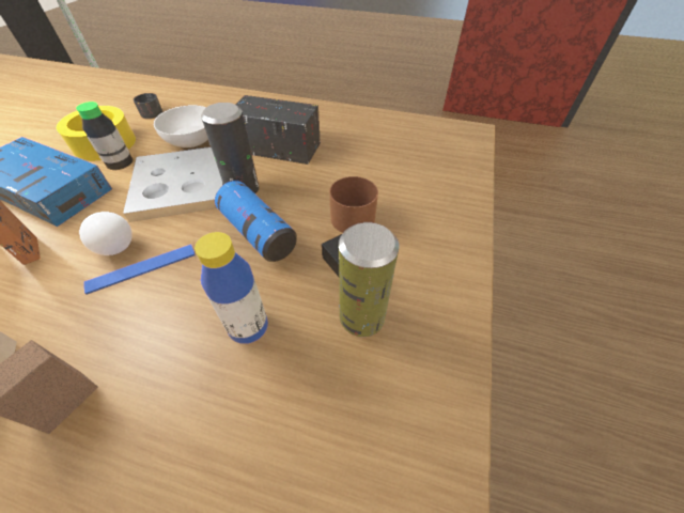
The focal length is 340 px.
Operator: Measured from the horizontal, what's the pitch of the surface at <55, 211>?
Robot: Roughly 90°
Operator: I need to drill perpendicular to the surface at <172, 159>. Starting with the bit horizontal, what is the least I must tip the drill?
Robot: Roughly 89°
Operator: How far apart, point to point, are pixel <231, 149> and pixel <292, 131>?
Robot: Roughly 128 mm
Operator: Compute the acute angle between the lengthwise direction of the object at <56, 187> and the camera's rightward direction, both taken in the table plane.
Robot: Roughly 26°
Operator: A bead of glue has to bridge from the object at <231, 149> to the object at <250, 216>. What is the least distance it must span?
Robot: Roughly 5 mm
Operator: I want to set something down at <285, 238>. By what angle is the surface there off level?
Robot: Roughly 89°
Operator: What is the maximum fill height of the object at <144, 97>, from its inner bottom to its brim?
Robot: Roughly 31 mm
